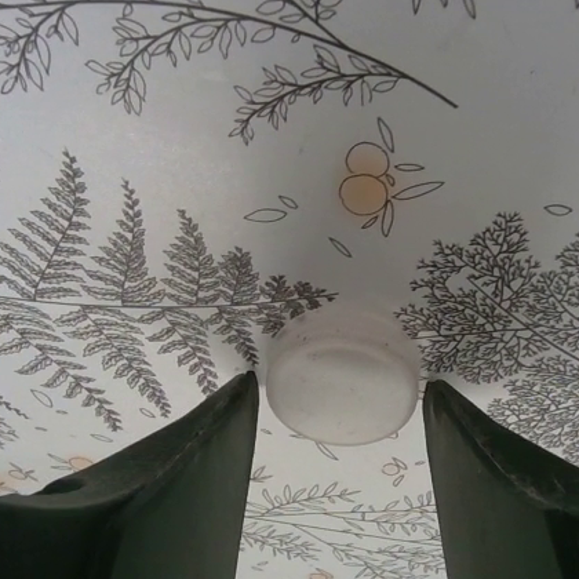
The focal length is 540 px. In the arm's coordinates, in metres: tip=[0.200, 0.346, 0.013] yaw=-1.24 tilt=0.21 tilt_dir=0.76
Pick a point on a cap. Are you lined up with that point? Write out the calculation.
Cap: pixel (343, 372)
Going straight down, the gripper lands at: (339, 387)
Error right in the image ~ 0.001 m
Error up in the image ~ 0.012 m
Image right, in the arm's axes = (cos(yaw), sin(yaw)) = (cos(-1.24), sin(-1.24)) = (0.325, -0.946)
Image up, in the arm's axes = (-sin(yaw), cos(yaw)) = (0.946, 0.325)
Move = error right * image right + error up * image up = 0.001 * (0.325, -0.946) + 0.012 * (0.946, 0.325) = (0.012, 0.003) m
New position = tip + move = (0.200, 0.346) + (0.012, 0.003) = (0.212, 0.349) m
Distance to move = sqrt(0.012**2 + 0.003**2) = 0.012 m
Lined up (within 0.02 m)? 0.012 < 0.02, so yes
